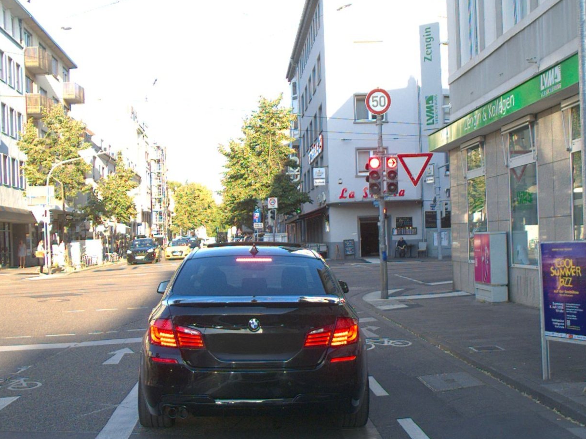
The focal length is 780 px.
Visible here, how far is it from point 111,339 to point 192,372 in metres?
7.10

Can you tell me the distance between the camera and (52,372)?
30.0 feet

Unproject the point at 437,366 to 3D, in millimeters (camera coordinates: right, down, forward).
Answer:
(1661, 1619, 8964)

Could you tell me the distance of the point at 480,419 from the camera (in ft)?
21.1

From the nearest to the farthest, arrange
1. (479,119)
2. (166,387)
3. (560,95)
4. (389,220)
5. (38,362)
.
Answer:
(166,387) → (38,362) → (560,95) → (479,119) → (389,220)

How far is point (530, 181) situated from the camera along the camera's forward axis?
15.2 m

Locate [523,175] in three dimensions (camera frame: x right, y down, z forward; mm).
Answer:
(5277, -954, 17967)

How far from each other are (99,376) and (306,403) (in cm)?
409

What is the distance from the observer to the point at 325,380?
222 inches

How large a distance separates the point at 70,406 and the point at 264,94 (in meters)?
43.7

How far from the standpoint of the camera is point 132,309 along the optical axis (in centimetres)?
1702

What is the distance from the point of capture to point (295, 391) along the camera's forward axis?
218 inches

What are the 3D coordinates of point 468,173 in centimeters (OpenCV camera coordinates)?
(401, -100, 1789)

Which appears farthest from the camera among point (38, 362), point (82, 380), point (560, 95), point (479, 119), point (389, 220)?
point (389, 220)

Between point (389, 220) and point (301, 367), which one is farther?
point (389, 220)

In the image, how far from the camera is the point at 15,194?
162 feet

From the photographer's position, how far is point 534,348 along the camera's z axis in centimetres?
931

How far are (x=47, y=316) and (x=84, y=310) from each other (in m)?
1.28

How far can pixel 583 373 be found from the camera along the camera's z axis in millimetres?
7541

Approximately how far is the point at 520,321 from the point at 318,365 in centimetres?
727

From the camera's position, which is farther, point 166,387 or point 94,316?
point 94,316

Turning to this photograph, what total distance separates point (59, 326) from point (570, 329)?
31.2 ft

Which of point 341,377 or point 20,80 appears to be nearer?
point 341,377
